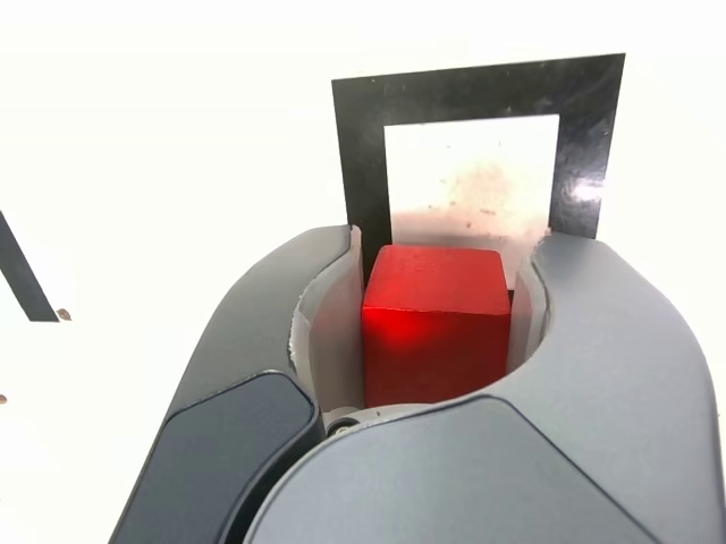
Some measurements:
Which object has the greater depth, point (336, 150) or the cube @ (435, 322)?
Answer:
Point (336, 150) is farther.
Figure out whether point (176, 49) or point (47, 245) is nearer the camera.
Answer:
Point (176, 49), by the look of it.
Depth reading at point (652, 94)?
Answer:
The depth is 14.4 cm.
